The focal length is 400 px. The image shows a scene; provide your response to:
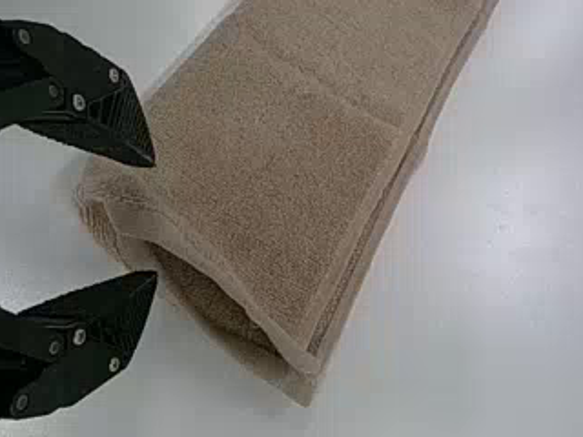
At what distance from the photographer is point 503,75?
0.418 meters

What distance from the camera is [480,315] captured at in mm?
337

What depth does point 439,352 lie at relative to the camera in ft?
1.054

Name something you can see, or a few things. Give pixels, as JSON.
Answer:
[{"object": "towel", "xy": [286, 164]}]

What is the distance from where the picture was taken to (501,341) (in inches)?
13.14

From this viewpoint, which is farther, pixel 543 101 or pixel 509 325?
pixel 543 101

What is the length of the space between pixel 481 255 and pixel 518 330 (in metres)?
0.070

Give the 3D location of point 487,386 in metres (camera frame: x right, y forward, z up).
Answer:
(0.160, 0.320, -0.138)

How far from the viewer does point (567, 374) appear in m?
0.337

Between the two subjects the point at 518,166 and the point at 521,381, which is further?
the point at 518,166

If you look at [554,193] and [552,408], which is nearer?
[552,408]

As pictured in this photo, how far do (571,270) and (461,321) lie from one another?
0.131m

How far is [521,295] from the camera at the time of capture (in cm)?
35.0

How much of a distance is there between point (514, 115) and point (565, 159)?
70 mm

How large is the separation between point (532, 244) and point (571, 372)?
11.4 centimetres

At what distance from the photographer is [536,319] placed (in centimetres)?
34.6

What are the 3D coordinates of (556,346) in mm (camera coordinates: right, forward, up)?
(233, 343, -113)

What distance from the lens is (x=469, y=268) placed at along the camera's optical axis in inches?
13.66
